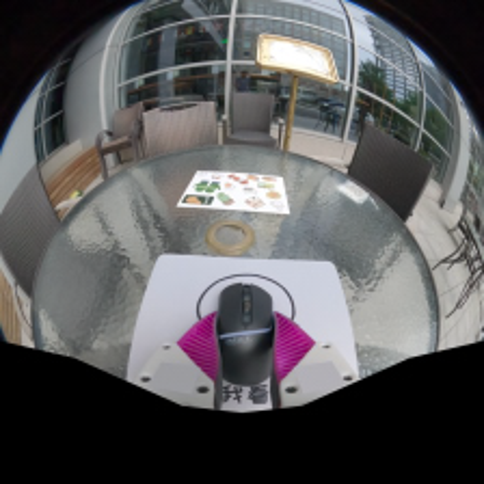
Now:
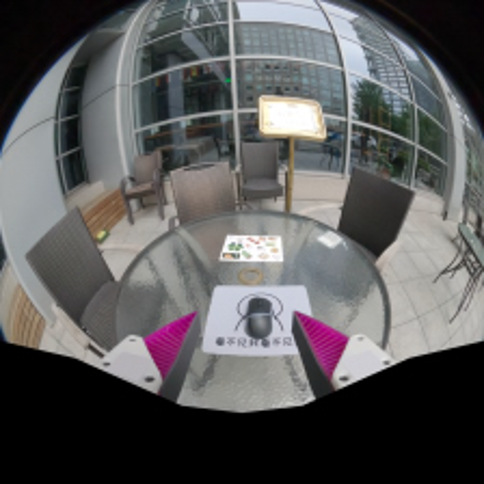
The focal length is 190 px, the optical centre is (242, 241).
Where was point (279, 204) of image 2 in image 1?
hidden
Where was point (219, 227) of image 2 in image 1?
[189, 165]
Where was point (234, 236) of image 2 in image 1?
[208, 172]
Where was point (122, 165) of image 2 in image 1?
[101, 120]
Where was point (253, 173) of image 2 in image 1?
[243, 125]
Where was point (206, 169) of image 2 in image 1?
[187, 109]
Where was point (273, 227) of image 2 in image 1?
[269, 166]
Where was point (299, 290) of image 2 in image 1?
[325, 272]
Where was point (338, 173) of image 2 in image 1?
[337, 137]
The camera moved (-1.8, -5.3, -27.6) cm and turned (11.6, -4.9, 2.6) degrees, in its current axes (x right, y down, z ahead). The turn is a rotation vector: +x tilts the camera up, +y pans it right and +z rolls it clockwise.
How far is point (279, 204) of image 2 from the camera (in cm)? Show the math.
Match in image 1: hidden, so can't triangulate
Estimated depth: about 276.8 cm
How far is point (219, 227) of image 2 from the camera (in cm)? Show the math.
Match in image 1: (189, 165)
Lens distortion: too large to triangulate
Estimated depth: about 82.3 cm
